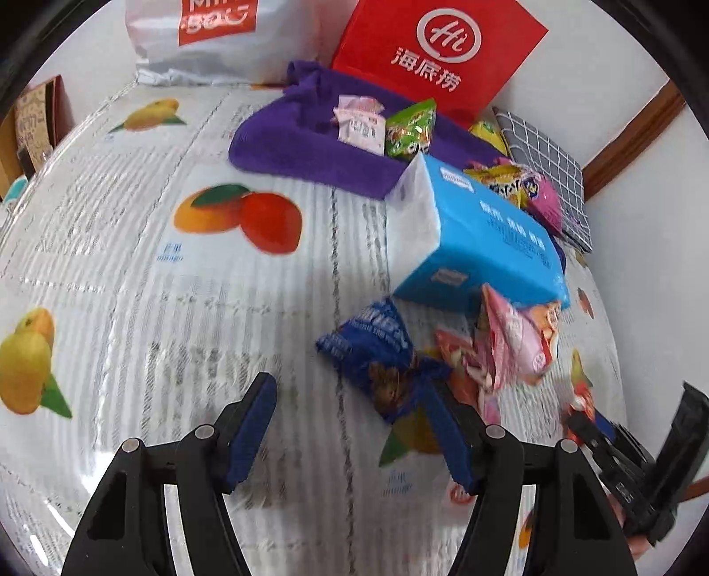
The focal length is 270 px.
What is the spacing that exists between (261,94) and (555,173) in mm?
561

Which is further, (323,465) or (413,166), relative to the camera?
(413,166)

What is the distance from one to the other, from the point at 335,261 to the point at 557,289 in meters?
0.165

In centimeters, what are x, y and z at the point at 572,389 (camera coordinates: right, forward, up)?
(24.6, 21.5, -9.0)

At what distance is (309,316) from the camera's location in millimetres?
143

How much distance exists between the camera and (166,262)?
121 millimetres

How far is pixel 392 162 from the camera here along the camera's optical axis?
0.176 metres

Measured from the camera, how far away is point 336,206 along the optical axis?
0.185 metres

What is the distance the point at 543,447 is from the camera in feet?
0.214

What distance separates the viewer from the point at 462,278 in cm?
14.8

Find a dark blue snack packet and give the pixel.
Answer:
[377,355]

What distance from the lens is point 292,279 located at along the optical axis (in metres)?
0.148

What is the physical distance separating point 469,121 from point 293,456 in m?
0.450

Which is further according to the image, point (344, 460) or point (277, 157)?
point (277, 157)

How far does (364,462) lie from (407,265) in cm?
10.9

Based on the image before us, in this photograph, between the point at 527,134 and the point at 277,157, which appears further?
the point at 527,134

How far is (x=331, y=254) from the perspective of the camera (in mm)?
166

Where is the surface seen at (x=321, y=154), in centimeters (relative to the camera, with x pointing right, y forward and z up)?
(-2.0, 16.7, 10.6)
